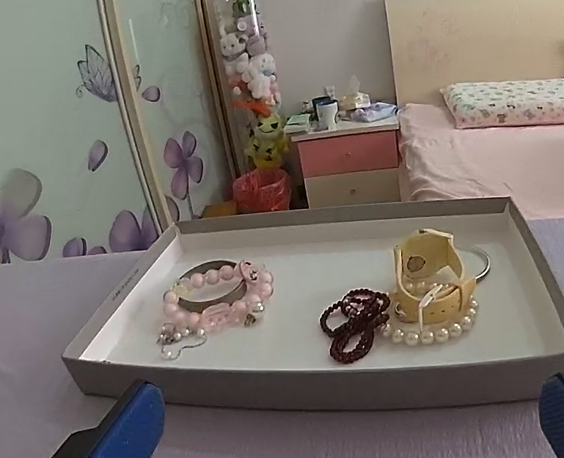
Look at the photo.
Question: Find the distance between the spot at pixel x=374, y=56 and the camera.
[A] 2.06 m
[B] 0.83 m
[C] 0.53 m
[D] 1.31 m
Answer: [A]

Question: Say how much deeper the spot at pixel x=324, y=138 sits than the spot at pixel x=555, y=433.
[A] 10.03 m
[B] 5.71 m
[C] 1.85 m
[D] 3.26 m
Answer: [C]

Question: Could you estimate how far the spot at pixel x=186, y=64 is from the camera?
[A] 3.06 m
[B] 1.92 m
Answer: [B]

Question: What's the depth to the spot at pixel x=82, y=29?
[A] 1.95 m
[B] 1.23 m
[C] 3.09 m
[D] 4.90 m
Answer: [B]

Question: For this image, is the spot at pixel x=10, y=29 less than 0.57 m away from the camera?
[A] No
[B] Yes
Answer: [A]

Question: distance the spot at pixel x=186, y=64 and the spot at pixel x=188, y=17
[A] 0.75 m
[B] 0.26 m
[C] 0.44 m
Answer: [B]

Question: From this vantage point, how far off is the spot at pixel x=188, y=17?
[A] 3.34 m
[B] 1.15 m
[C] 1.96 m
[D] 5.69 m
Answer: [C]

